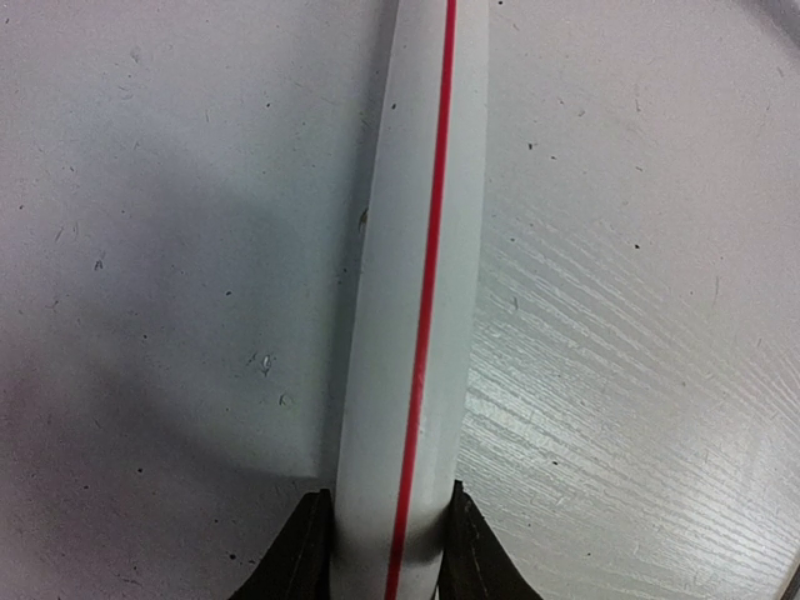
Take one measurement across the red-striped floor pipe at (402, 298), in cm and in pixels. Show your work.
Real span: about 2.7 cm
Opposite edges: (357, 293), (473, 307)
Span in the image = sqrt((473 - 357)^2 + (307 - 293)^2) = 117 px
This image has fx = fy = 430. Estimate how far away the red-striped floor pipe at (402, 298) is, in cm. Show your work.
Distance from the camera = focal length * real span / span in the image = 430 * 2.7 / 117 = 9.9 cm
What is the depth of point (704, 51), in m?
0.125
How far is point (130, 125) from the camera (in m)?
0.100
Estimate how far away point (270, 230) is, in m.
0.101
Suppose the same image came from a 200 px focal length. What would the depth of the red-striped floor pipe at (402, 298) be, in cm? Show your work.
Distance from the camera = focal length * real span / span in the image = 200 * 2.7 / 117 = 4.6 cm
